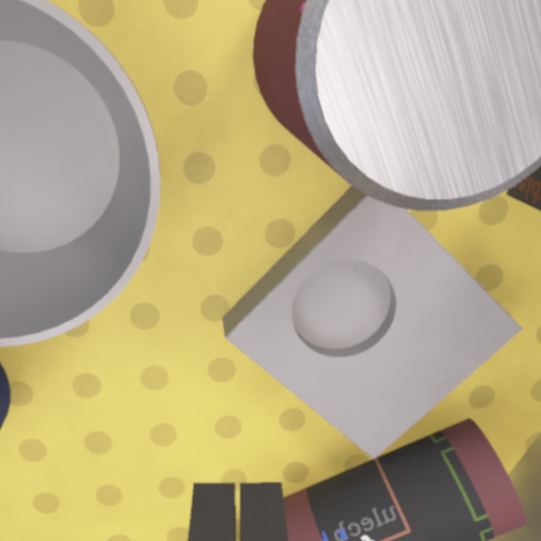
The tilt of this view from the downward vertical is 20 deg.
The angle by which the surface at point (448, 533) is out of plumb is 85 deg.
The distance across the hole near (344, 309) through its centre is 4.4 centimetres.
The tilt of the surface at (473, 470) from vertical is 39 deg.
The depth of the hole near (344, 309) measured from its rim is 0.8 centimetres.
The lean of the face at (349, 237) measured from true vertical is 90 deg.
